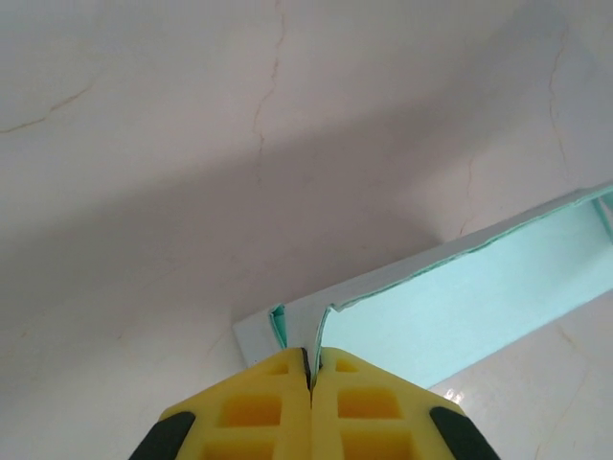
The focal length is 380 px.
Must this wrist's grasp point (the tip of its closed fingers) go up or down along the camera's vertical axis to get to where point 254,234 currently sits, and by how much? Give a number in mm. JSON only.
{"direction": "up", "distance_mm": 32}

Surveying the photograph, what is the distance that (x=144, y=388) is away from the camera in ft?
0.614

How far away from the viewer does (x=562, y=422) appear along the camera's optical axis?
0.814 feet

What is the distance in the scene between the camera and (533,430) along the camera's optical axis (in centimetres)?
24.0

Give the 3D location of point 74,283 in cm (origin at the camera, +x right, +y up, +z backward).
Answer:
(-12.0, -2.8, -19.2)

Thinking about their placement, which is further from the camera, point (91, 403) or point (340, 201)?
point (340, 201)

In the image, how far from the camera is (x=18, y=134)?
20.6 cm

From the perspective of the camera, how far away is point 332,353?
8.8 cm

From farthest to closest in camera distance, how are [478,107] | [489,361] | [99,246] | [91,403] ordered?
[478,107] → [489,361] → [99,246] → [91,403]

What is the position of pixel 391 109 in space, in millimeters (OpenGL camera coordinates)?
(64, 91, -287)

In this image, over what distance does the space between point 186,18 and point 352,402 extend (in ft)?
0.904

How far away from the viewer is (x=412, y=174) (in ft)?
0.900

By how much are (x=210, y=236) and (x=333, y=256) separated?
0.076m

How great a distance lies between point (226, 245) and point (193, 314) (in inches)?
1.68

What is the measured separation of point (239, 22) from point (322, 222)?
6.29 inches

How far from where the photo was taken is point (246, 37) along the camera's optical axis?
0.269 metres

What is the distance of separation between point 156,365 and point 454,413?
16.9 centimetres

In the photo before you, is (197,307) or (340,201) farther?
(340,201)

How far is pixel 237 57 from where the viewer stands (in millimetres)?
262

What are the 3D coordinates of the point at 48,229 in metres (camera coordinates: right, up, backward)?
(-0.136, 0.000, -0.196)

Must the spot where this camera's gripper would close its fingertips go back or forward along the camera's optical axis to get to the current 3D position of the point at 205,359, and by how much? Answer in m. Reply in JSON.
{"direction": "forward", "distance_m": 0.105}

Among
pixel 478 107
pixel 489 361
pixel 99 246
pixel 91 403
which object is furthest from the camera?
pixel 478 107

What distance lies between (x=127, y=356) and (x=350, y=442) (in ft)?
0.545

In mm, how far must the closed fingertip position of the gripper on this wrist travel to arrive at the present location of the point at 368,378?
22

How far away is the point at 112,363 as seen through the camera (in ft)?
0.612

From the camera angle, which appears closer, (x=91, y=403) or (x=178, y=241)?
(x=91, y=403)

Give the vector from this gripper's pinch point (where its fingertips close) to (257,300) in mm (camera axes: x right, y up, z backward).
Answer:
(-30, -6, -122)
